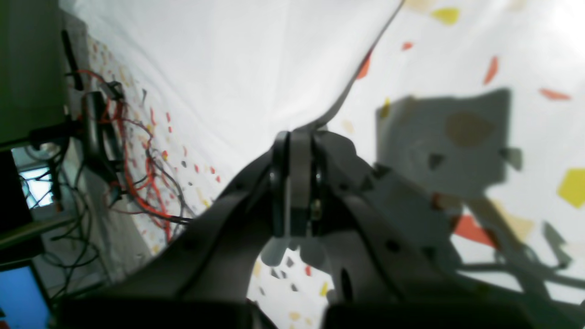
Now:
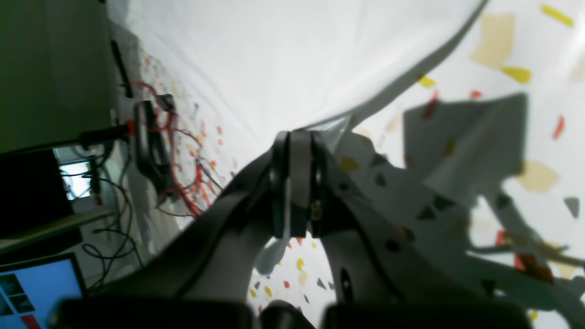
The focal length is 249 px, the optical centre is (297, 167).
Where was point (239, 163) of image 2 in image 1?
[190, 151]
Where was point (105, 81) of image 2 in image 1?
[57, 75]
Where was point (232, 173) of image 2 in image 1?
[184, 164]
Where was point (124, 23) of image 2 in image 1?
[73, 10]
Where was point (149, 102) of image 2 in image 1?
[99, 93]
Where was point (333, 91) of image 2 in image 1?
[272, 58]
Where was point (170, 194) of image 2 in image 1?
[126, 192]
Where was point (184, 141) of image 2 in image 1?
[136, 133]
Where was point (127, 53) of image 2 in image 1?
[77, 42]
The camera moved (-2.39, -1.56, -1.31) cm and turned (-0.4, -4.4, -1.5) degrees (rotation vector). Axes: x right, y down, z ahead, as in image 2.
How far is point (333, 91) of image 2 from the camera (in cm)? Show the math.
Match in image 1: (272, 58)
Lens distortion: small
With the camera's turn undone = (272, 58) rotated by (0.4, 4.4, 1.5) degrees = (294, 56)
Parallax in x = 294 − 333 = -39 px
Pixels from centre = 294 − 297 = -3 px
Depth = (focal length × move right − pixels from centre × move ahead) / parallax = (249 × (-2.39) − (-3) × (-1.31)) / (-39) = (-595.11 − 3.93) / (-39) = -599.04 / (-39) = 15.4 cm
